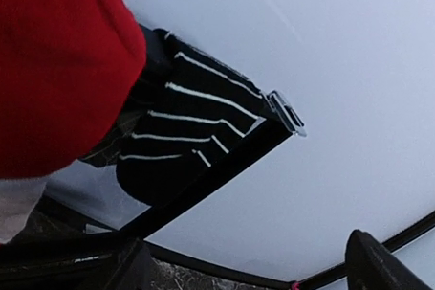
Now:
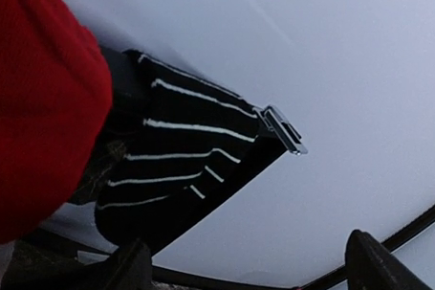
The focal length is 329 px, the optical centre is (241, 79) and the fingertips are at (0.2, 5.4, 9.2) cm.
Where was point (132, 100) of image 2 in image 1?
[159, 66]
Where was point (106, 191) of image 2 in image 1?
[129, 143]
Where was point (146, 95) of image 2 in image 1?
[170, 64]
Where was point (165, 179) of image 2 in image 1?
[178, 138]
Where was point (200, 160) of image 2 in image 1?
[209, 126]
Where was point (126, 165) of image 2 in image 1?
[148, 120]
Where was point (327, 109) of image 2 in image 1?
[329, 100]
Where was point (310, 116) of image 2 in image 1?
[312, 105]
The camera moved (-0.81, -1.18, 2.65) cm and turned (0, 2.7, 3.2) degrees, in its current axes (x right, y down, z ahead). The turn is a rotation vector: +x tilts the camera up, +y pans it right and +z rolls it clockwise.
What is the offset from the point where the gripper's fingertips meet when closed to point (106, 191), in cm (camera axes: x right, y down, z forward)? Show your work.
In image 1: (129, 143)
Lens distortion: too large to triangulate
Depth ≈ 9.8 cm
Right of the camera ≈ -4.4 cm
Down from the camera ≈ 3.7 cm
Offset = (right, down, depth) - fingertips = (-4.4, 3.7, 9.8) - (0.2, 5.4, 9.2) = (-4.6, -1.7, 0.6) cm
Between the fingers? maybe
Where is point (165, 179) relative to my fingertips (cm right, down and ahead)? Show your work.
In image 1: (178, 138)
Lens distortion: too large to triangulate
Depth ≈ 11.6 cm
Right of the camera ≈ -2.8 cm
Down from the camera ≈ 3.7 cm
Offset = (right, down, depth) - fingertips = (-2.8, 3.7, 11.6) - (0.2, 5.4, 9.2) = (-3.0, -1.7, 2.4) cm
Between the fingers? no
